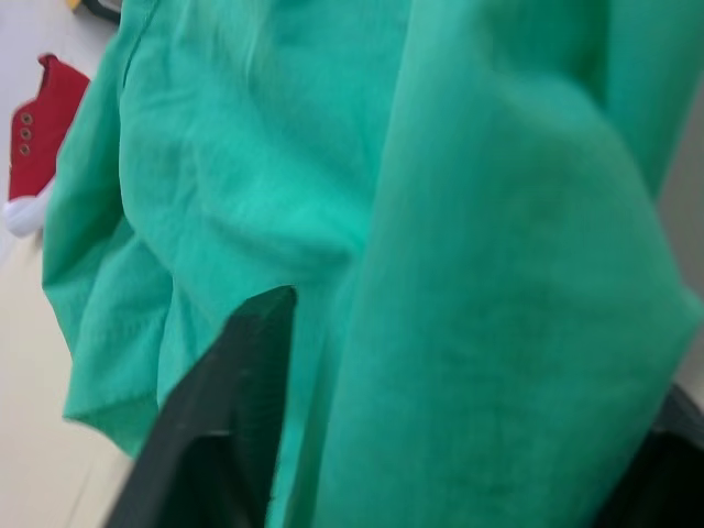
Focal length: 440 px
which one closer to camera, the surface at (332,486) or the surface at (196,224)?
surface at (332,486)
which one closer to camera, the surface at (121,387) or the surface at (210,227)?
surface at (210,227)
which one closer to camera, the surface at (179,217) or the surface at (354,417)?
surface at (354,417)
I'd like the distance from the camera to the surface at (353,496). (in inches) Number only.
2.6
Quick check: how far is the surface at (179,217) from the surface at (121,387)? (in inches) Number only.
2.5
